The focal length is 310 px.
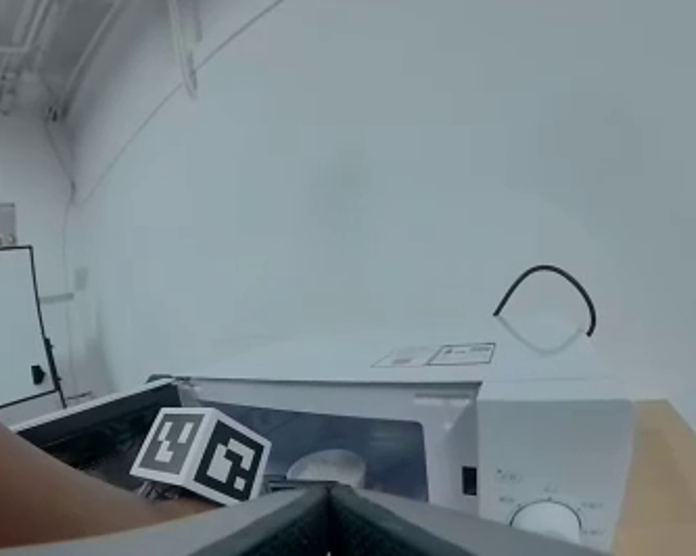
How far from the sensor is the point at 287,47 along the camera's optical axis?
897mm

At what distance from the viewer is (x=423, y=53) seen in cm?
70.4

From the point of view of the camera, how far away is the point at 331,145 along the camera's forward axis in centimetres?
83.8

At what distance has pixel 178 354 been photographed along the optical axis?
1274mm

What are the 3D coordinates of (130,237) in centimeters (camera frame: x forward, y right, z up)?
(142.4, -110.0, 23.7)

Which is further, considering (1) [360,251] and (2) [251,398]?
(1) [360,251]

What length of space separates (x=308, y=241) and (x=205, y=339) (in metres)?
0.626

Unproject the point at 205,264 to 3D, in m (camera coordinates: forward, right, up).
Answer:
(1.124, -0.530, 0.060)

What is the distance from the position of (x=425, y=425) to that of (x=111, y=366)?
7.503ft

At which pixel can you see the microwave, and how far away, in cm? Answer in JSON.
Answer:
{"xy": [544, 437], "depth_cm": 12.7}

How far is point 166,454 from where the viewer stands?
187mm

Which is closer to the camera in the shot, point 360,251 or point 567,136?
point 567,136

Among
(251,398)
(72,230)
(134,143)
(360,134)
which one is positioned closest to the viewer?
(251,398)

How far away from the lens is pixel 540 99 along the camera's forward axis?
1.941 ft

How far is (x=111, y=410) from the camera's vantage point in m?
0.259

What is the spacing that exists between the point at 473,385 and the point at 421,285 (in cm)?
57.9

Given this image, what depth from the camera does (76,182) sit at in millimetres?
1866

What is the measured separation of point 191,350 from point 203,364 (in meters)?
0.095
